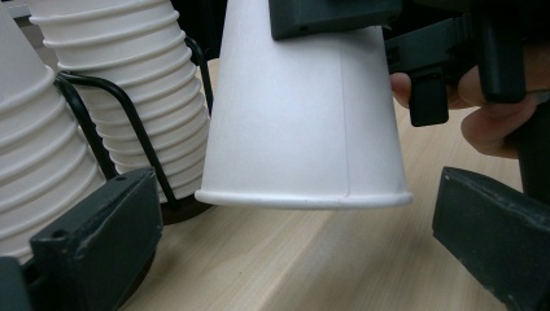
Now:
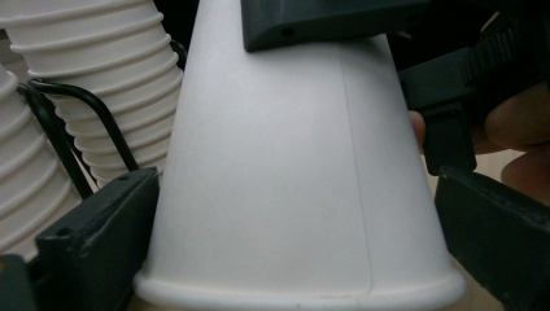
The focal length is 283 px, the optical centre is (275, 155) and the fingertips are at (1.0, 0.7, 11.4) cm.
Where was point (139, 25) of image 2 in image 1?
[158, 23]
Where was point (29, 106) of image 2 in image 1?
[63, 96]
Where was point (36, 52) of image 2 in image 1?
[67, 47]
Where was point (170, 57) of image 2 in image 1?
[185, 53]
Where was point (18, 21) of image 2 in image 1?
[53, 20]
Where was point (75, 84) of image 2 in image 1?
[101, 77]
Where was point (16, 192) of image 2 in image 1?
[55, 171]
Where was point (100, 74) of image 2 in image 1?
[123, 68]
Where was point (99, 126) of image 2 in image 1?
[120, 115]
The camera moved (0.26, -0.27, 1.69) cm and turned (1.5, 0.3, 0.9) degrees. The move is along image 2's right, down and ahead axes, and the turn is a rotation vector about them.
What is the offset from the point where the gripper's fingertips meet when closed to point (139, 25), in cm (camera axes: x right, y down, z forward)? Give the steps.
Same point in image 1: (158, 23)
Lens distortion: small
Corrected for the turn = (158, 23) rotated by (-1.5, -0.3, -0.9) degrees = (156, 33)
Shift in x = 156 - 139 = 17 px
Pixels from centre = 156 - 275 = -119 px
Depth = (focal length * move right - pixels from centre * move ahead) / shift = (283 * 0.26 - (-119) * 1.69) / 17 = (73.58 - (-201.11)) / 17 = 274.69 / 17 = 16.2 cm
Right of the camera ~ -7.9 cm
Down from the camera ~ -7.6 cm
Offset = (right, down, depth) - fingertips = (-7.9, -7.6, 16.2) - (1.0, 0.7, 11.4) = (-8.9, -8.3, 4.8) cm
Between the fingers? no
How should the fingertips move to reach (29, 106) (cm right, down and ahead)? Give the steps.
Same point in image 1: (63, 96)
Lens distortion: small
Corrected for the turn = (63, 96) rotated by (-1.5, -0.3, -0.9) degrees = (61, 107)
Shift in x = 61 - 29 = 32 px
Pixels from centre = 61 - 275 = -214 px
Depth = (focal length * move right - pixels from centre * move ahead) / shift = (283 * 0.26 - (-214) * 1.69) / 32 = (73.58 - (-361.66)) / 32 = 435.24 / 32 = 13.6 cm
Right of the camera ~ -12.0 cm
Down from the camera ~ -2.4 cm
Offset = (right, down, depth) - fingertips = (-12.0, -2.4, 13.6) - (1.0, 0.7, 11.4) = (-13.0, -3.1, 2.2) cm
Between the fingers? no
